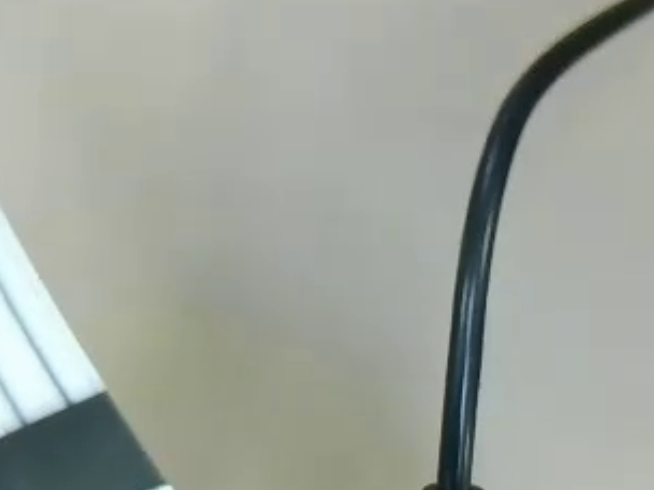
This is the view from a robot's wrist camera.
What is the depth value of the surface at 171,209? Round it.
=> 27 cm
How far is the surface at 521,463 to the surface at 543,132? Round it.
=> 12 cm
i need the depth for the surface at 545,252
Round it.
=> 27 cm
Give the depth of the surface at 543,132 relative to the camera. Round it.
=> 27 cm
